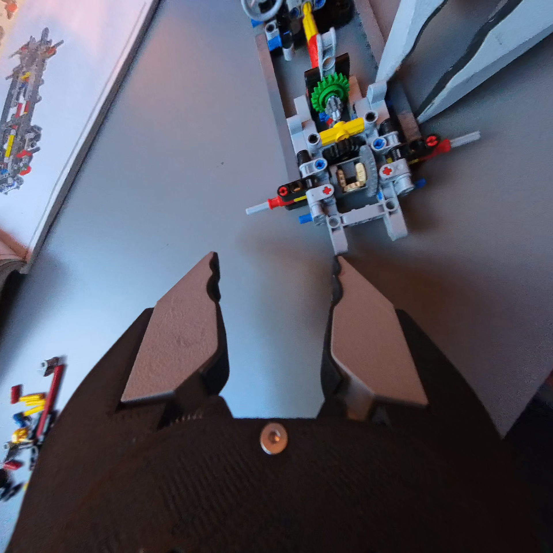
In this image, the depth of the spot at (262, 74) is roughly 17.1 centimeters.
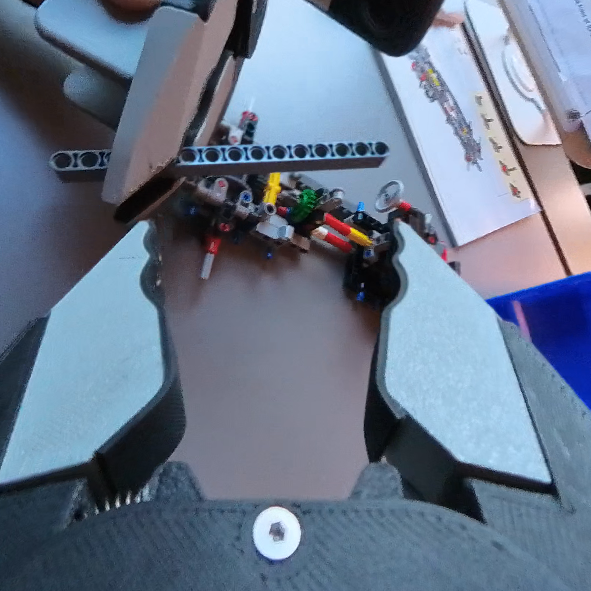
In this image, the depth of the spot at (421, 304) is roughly 9.6 centimeters.
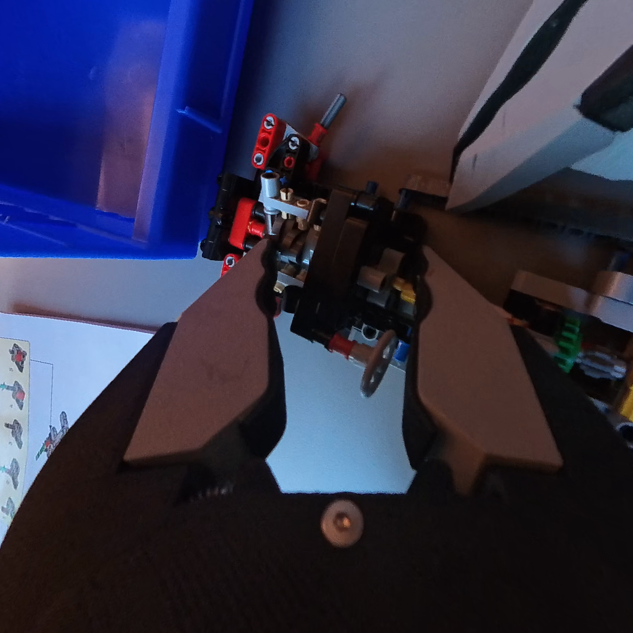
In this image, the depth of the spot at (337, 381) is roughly 17.4 centimeters.
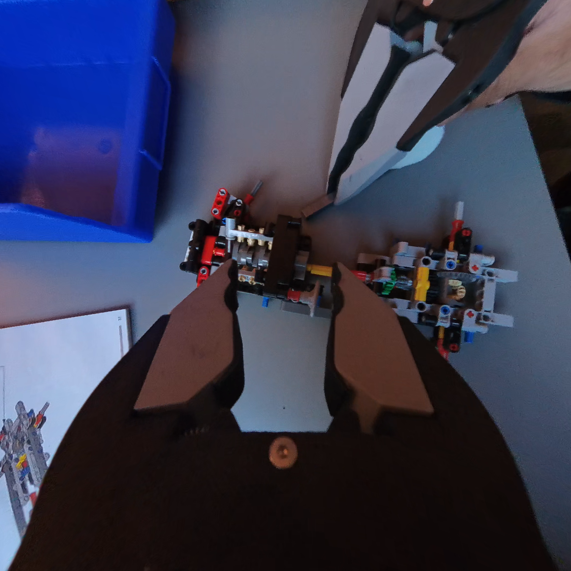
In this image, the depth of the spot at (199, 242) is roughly 18.4 centimeters.
